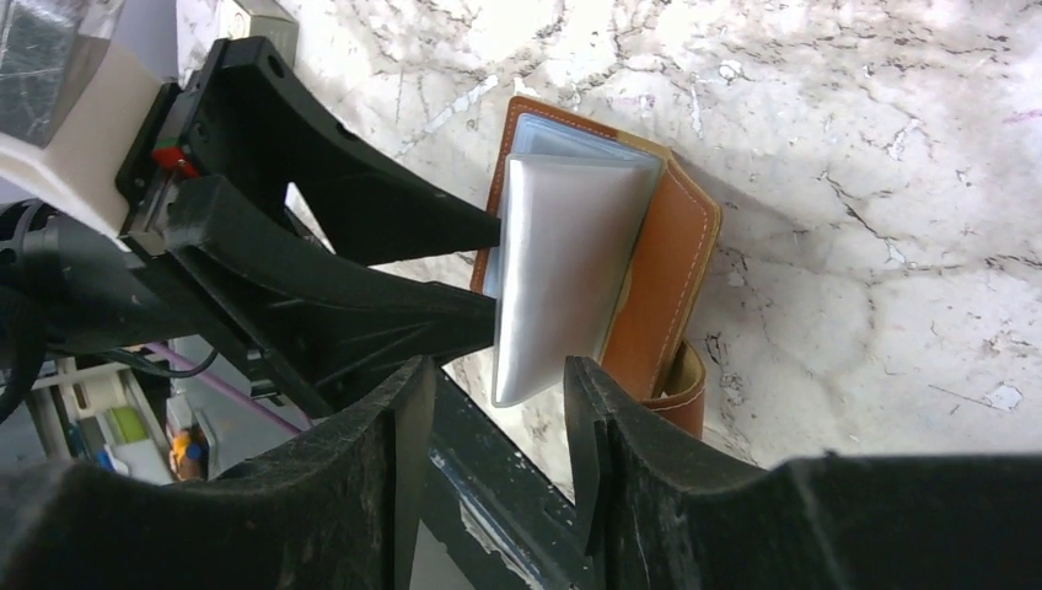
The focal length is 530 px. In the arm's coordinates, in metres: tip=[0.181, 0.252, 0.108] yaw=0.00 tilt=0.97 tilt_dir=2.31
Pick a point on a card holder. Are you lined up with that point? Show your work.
Card holder: at (649, 359)
Where the gripper would land if it went straight down: (630, 320)
Offset right in the image: about 0.013 m
Offset up in the image: about -0.009 m
Image right, in the arm's axes = (cos(yaw), sin(yaw)) = (cos(0.00), sin(0.00)) = (1.000, 0.000)
Image up, in the arm's axes = (-sin(yaw), cos(yaw)) = (0.000, 1.000)
Move = offset right * image right + offset up * image up = 0.013 * (1.000, 0.000) + (-0.009) * (0.000, 1.000) = (0.013, -0.009) m
Goal = tip + move = (0.181, 0.252) + (0.013, -0.009) = (0.194, 0.243) m
Length of the move = sqrt(0.013^2 + (-0.009)^2) = 0.016 m
Lined up (within 0.02 m)? 0.016 < 0.02, so yes
